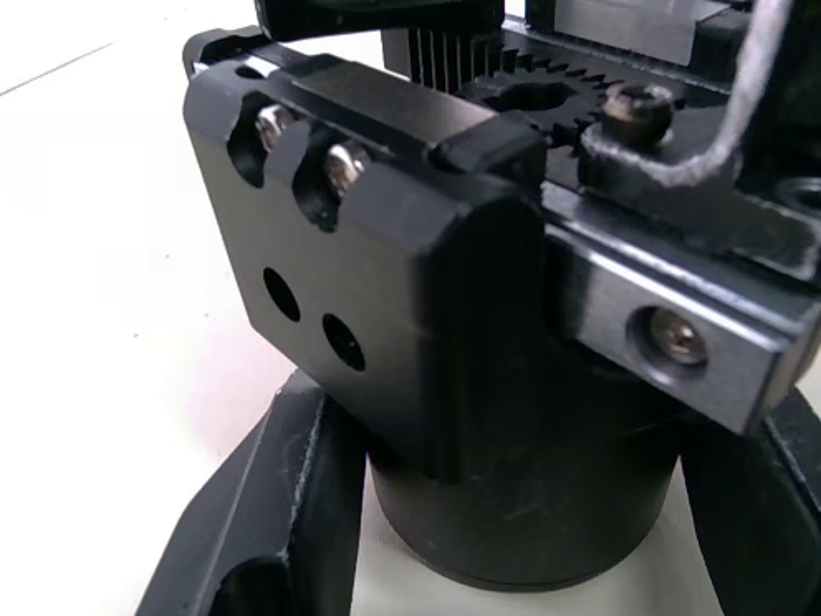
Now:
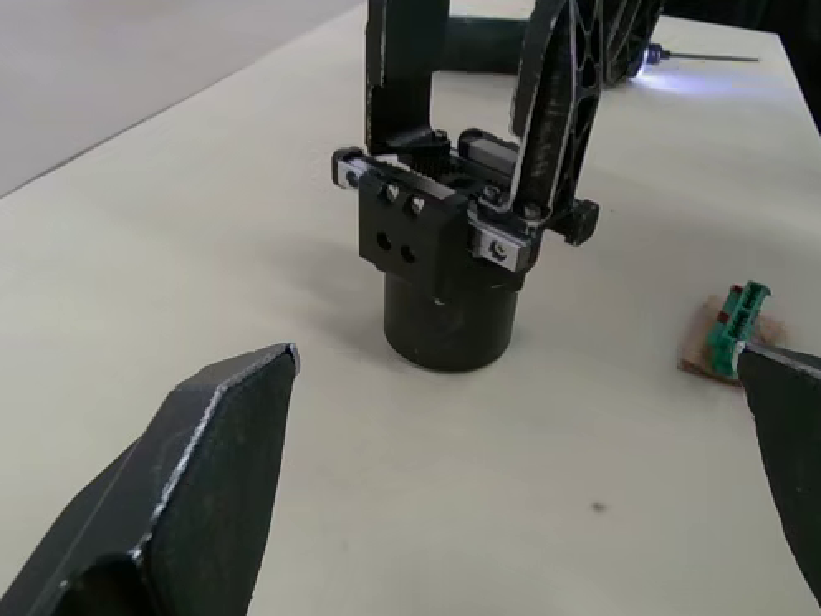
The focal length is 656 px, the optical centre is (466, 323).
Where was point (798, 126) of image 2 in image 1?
out of view
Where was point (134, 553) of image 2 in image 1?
on the gripper
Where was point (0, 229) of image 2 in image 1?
out of view
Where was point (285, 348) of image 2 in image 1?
on the gripper
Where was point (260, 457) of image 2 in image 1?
on the gripper
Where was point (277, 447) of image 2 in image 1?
on the gripper
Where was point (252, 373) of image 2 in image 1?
on the gripper
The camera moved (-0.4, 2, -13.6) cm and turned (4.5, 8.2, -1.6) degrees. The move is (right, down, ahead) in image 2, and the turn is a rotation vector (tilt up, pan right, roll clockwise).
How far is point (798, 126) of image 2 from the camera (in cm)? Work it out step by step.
Same point in image 1: out of view, so can't triangulate
Estimated depth ≈ 45.3 cm
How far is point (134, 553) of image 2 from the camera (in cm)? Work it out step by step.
Same point in image 1: it moves with the camera, so can't triangulate
Estimated depth ≈ 5.6 cm
